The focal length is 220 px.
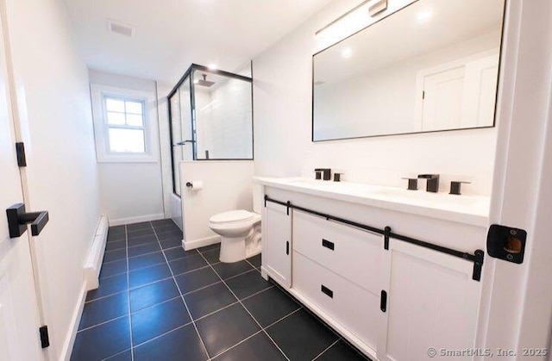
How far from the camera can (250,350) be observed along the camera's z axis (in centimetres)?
126

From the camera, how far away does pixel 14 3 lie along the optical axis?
94 cm

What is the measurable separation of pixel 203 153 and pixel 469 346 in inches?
119

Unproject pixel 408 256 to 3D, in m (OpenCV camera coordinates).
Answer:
(0.59, 0.34, 0.96)

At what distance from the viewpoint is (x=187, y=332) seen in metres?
1.39

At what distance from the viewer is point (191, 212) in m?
2.64

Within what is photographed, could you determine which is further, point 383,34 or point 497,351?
point 383,34

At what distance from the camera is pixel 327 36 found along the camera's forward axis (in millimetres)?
1916

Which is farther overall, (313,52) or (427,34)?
(313,52)

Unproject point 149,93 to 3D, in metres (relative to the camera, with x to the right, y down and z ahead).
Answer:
(-2.16, -1.49, 3.71)

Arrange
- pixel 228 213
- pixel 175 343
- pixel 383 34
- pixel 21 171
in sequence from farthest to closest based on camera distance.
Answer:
1. pixel 228 213
2. pixel 383 34
3. pixel 175 343
4. pixel 21 171

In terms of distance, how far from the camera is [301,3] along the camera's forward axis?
1.90m

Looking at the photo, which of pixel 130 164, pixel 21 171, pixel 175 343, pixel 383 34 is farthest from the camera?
pixel 130 164

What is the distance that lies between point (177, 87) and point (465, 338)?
387 cm

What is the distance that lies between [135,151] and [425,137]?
4.10 meters

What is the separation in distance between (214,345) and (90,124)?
321cm

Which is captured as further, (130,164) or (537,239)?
(130,164)

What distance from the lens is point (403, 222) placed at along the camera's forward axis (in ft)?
3.19

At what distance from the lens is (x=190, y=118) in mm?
2957

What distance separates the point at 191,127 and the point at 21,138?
6.90 feet

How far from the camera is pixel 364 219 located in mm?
1125

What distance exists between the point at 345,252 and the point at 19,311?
53.1 inches

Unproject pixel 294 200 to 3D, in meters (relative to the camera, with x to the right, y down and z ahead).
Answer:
(0.14, 0.15, 1.59)
